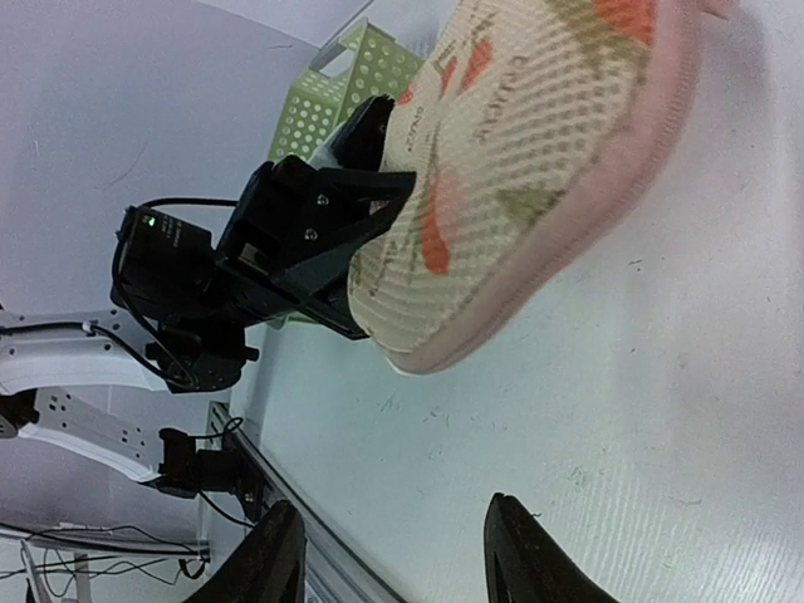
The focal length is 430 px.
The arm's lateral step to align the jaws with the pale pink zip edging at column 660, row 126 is 44 mm to the right.
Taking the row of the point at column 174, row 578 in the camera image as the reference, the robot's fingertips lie above it.
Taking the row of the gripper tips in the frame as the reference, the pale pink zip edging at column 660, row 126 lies above it.
